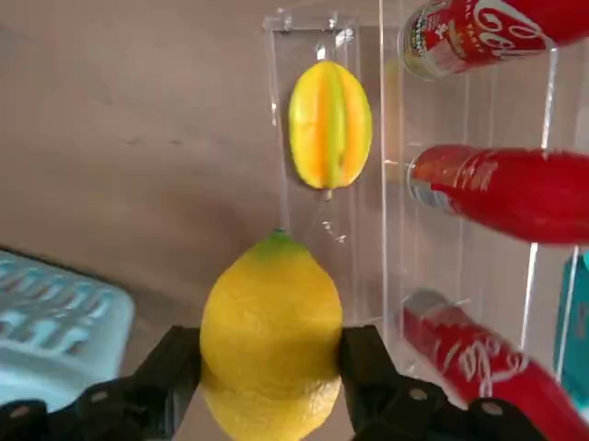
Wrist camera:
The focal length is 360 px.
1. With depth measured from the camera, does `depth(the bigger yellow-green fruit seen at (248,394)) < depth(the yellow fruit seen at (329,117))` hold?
Yes.
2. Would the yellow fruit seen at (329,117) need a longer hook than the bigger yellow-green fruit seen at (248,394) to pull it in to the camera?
Yes.
